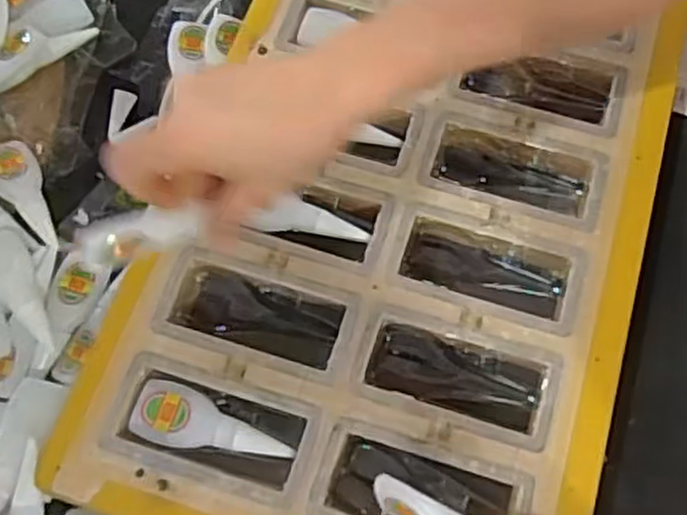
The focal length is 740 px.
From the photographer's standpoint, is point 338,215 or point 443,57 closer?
point 443,57

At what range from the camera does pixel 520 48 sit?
35.5 centimetres

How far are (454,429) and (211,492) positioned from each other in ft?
0.420

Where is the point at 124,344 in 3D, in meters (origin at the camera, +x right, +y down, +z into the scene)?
(-0.118, 0.045, 0.438)

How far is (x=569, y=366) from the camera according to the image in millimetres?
405

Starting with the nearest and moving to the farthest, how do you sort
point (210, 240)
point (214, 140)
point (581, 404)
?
point (214, 140) < point (581, 404) < point (210, 240)

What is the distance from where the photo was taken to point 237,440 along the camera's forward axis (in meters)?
0.419

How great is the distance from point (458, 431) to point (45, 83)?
36.3 centimetres

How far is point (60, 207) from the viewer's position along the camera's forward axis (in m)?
0.499

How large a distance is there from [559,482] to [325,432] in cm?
12.4

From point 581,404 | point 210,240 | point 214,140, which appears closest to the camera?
point 214,140

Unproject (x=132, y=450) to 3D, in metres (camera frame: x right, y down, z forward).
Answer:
(-0.106, 0.097, 0.420)

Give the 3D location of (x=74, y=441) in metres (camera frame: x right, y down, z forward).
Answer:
(-0.136, 0.092, 0.424)

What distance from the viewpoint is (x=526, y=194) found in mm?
437

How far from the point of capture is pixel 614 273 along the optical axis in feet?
1.366

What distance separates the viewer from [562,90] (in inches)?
18.04

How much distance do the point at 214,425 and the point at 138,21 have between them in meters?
0.298

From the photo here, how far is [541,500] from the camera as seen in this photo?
1.277 feet

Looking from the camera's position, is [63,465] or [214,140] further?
[63,465]

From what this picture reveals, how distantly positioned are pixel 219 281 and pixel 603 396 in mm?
221

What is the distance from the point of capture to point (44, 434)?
43.9 cm
